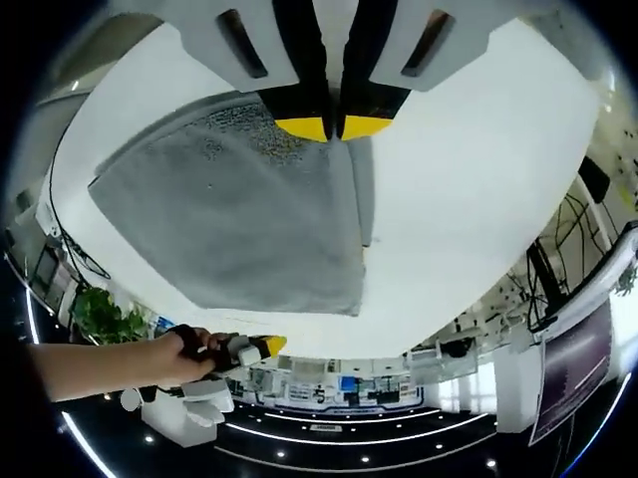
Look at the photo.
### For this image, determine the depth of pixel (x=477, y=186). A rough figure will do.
About 150 mm

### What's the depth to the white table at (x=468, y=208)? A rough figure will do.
About 170 mm

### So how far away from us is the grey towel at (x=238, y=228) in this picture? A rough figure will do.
About 205 mm

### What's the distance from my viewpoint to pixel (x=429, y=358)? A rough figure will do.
About 2101 mm

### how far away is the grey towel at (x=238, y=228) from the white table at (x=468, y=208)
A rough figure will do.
About 230 mm

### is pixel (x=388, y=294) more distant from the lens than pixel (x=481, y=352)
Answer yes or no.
No

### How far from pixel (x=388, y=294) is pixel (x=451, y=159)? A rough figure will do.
About 231 mm

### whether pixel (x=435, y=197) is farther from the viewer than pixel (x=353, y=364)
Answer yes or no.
No

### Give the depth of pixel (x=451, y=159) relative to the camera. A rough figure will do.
About 135 mm

